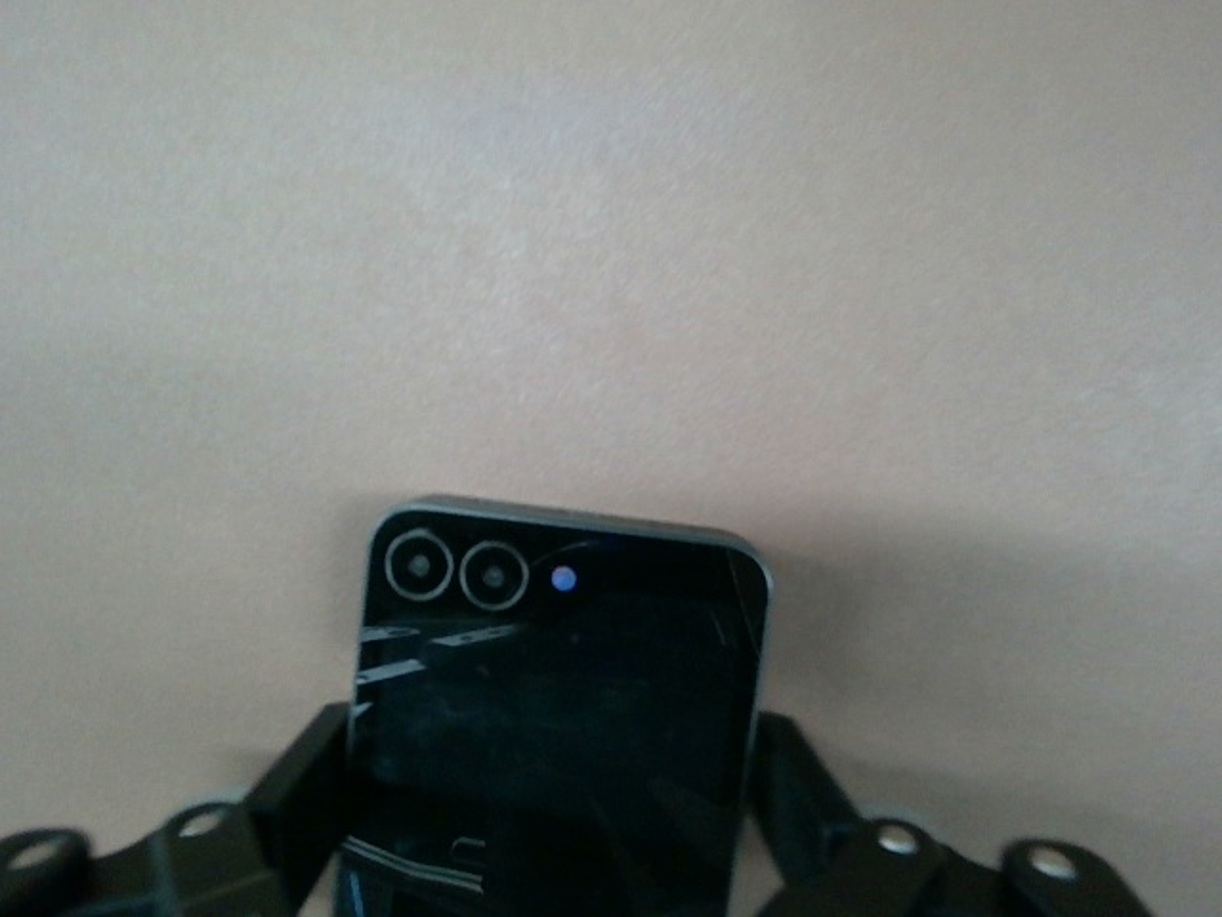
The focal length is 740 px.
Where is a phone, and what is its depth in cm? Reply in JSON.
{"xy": [558, 667], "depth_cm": 12.8}
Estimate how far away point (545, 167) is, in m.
0.140
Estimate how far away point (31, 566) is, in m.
0.149
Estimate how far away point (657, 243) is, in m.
0.140
